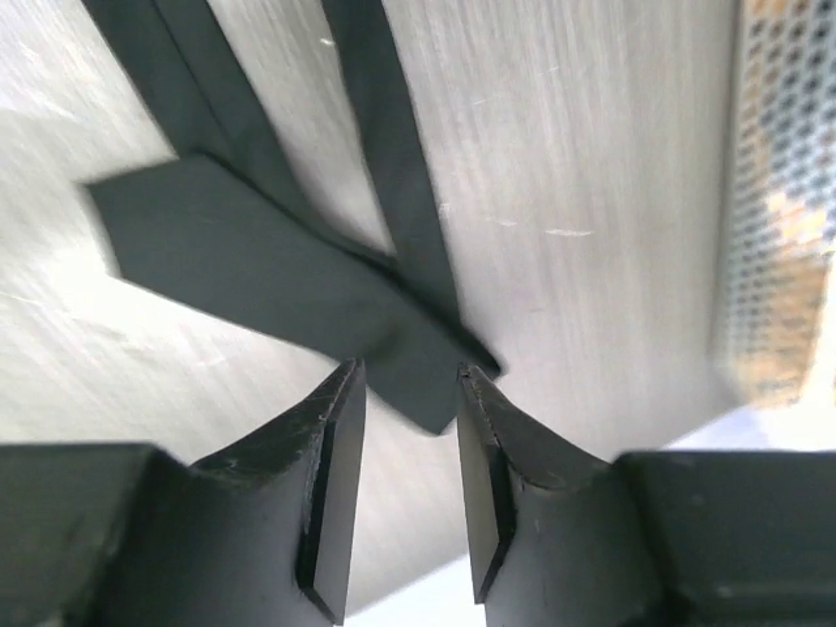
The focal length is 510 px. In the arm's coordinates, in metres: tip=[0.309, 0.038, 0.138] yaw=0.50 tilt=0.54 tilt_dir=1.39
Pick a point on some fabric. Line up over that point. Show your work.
Fabric: pixel (216, 229)
Spot straight below the gripper: (328, 244)
Gap right in the image ≈ -0.050 m
Gap up in the image ≈ 0.013 m
Image right, in the arm's axes = (cos(yaw), sin(yaw)) = (cos(0.50), sin(0.50)) = (0.878, 0.479)
Image up, in the arm's axes = (-sin(yaw), cos(yaw)) = (-0.479, 0.878)
Move = gap right × image right + gap up × image up = -0.050 × (0.878, 0.479) + 0.013 × (-0.479, 0.878) = (-0.050, -0.013) m
New position = tip + move = (0.309, 0.038) + (-0.050, -0.013) = (0.259, 0.025) m
Distance to move = √((-0.050)² + (-0.013)²) = 0.052 m
Lined up before moving (within 0.02 m)? 0.052 ≥ 0.02, so no
